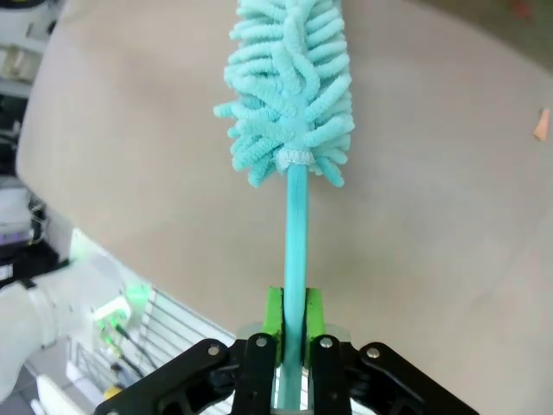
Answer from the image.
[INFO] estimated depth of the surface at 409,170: 10 in
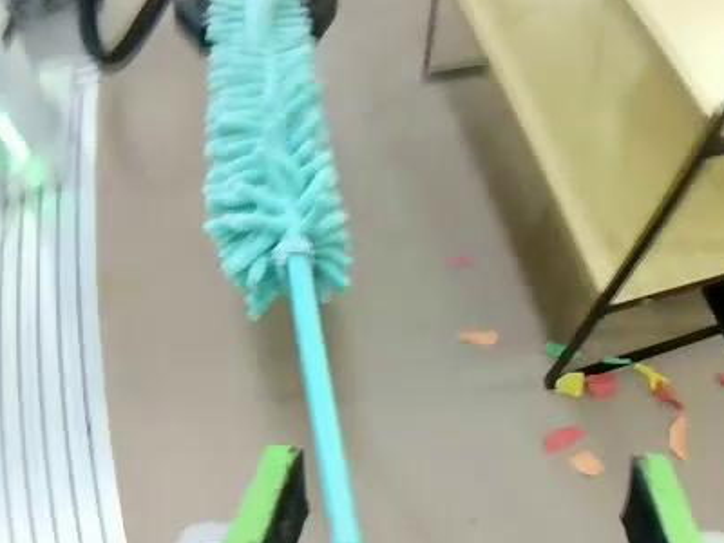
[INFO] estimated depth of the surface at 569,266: 24 in
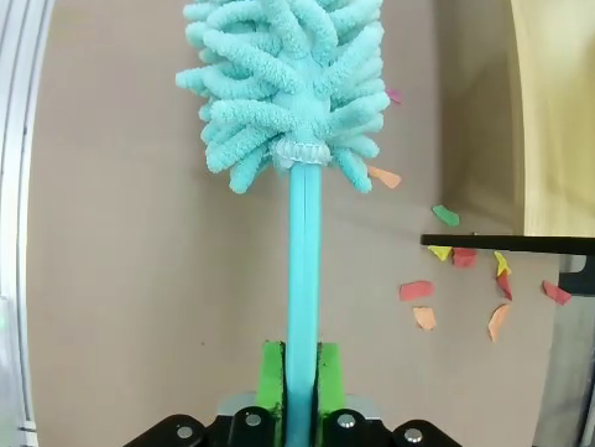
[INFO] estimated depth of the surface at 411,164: 17 in
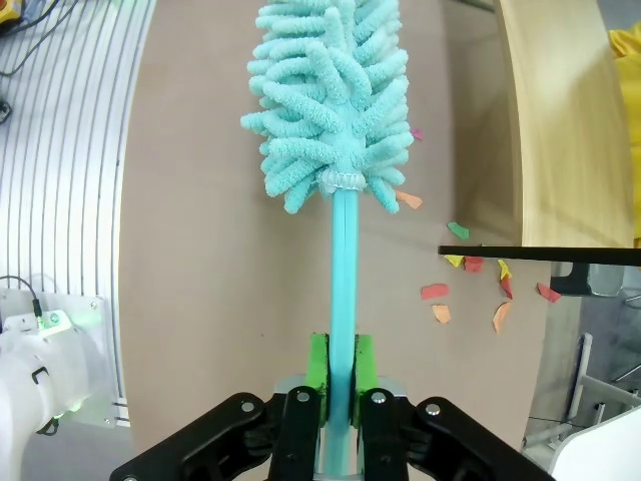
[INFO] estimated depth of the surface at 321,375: 5 in
